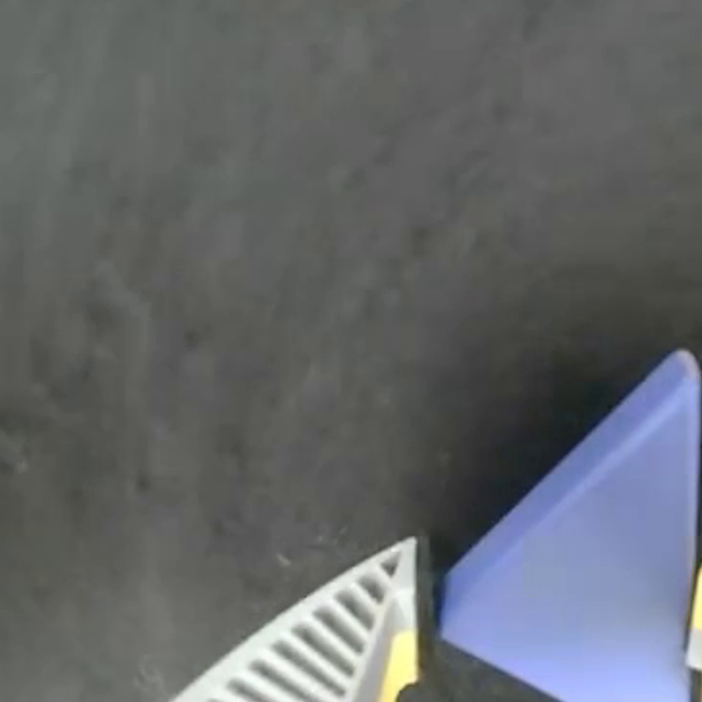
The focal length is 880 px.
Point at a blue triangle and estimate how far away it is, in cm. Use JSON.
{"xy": [604, 621], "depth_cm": 11.7}
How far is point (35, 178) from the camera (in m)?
0.09
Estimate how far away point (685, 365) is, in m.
0.10
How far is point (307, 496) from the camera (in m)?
0.11
